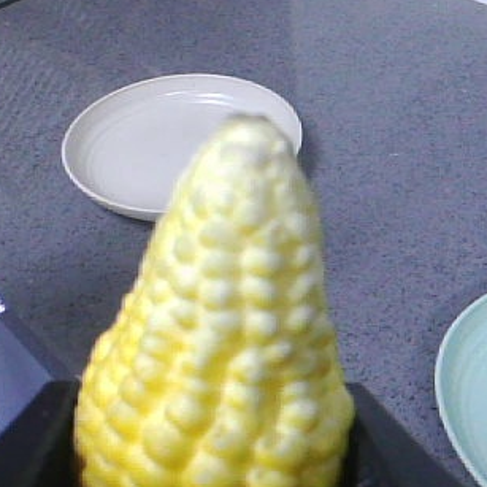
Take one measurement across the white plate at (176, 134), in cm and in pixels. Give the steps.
Physical size ≈ 19.8 cm
Opposite edges: (76, 183), (270, 90)
Apparent size = √((270 - 76)² + (183 - 90)²) = 215 px
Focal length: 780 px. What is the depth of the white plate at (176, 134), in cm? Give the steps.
Distance = focal length × physical size / apparent size = 780 × 19.8 / 215 = 71.8 cm
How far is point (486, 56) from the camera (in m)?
0.758
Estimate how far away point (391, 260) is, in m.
0.577
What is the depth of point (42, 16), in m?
0.917
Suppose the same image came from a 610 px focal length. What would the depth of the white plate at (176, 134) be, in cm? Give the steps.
Distance = focal length × physical size / apparent size = 610 × 19.8 / 215 = 56.2 cm
